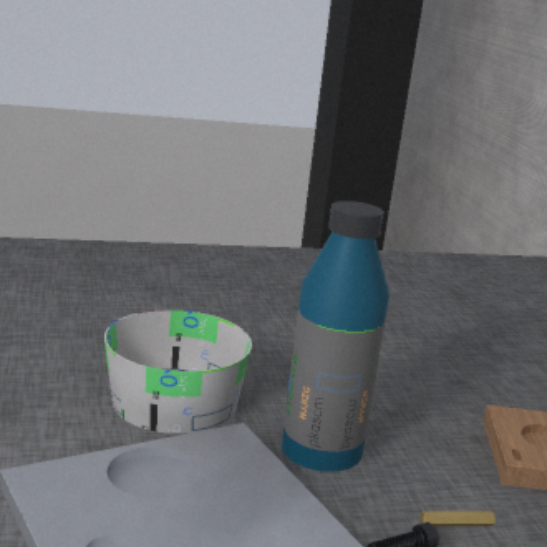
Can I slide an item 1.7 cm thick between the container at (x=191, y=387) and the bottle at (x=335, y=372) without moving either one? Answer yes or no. Yes.
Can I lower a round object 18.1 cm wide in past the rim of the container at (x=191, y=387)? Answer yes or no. No.
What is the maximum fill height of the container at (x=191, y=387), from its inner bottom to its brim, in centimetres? 4.4
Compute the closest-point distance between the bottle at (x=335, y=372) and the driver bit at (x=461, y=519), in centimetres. 6.2
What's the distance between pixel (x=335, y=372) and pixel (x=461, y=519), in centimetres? 11.2
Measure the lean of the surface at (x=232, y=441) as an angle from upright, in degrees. 90
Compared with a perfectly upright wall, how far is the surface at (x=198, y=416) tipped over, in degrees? 8
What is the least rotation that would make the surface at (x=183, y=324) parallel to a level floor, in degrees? 83
